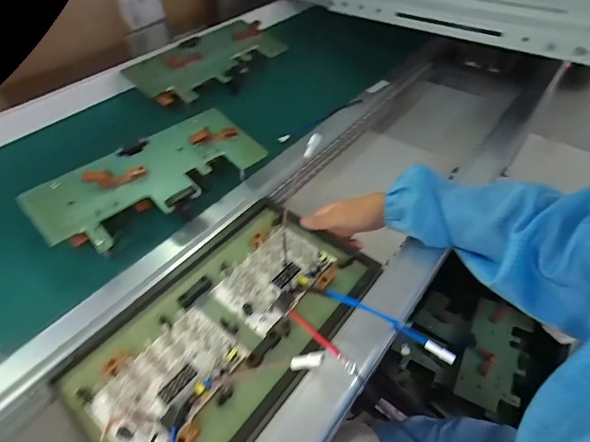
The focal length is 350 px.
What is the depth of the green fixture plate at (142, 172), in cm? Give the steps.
Edge pixels: (41, 235), (255, 140)
True size ≈ 32.2 cm
Size in the image = √((255 − 41)² + (235 − 140)²) = 234 px
Distance from the camera = focal length × true size ÷ size in the image = 350 × 32.2 ÷ 234 = 48.2 cm
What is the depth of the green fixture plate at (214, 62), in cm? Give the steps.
Edge pixels: (141, 92), (270, 34)
True size ≈ 26.6 cm
Size in the image = √((270 − 141)² + (92 − 34)²) = 141 px
Distance from the camera = focal length × true size ÷ size in the image = 350 × 26.6 ÷ 141 = 66.0 cm
